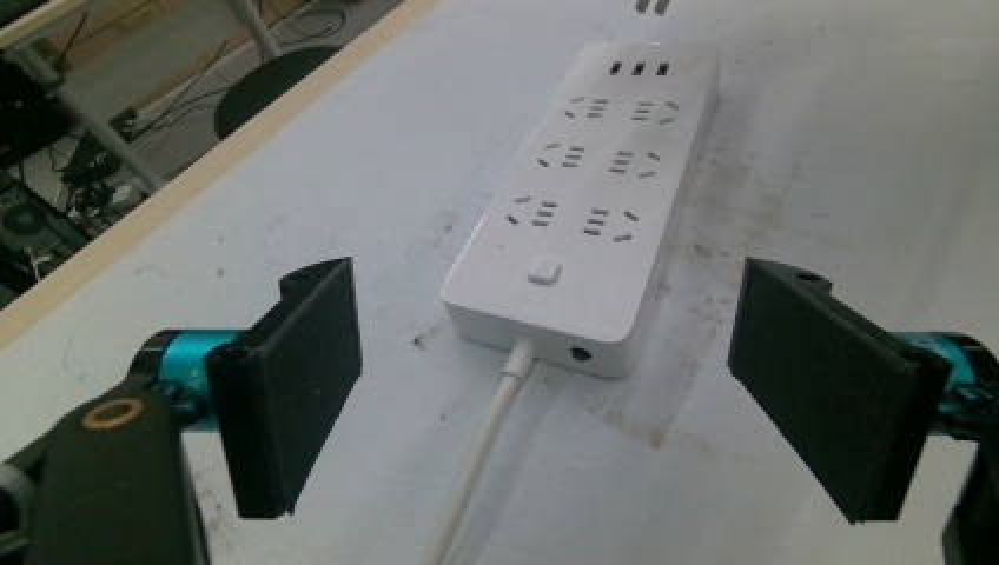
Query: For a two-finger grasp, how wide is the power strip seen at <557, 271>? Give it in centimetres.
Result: 8.7
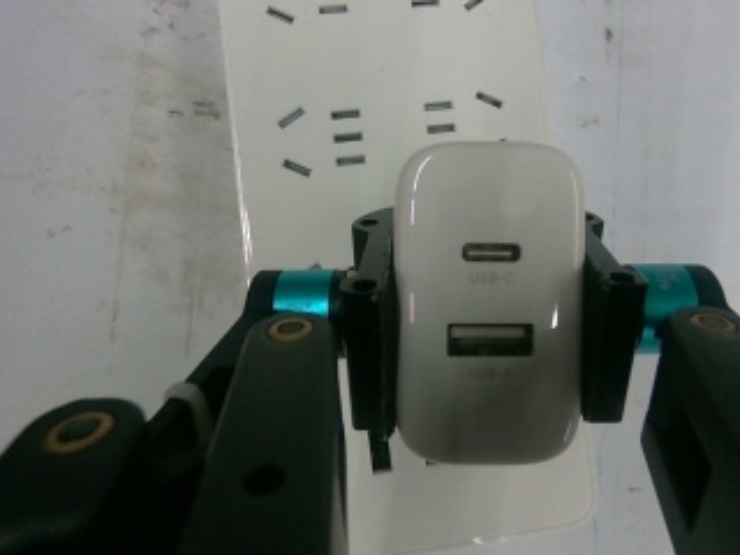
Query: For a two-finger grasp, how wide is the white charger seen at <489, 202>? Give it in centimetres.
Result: 3.4
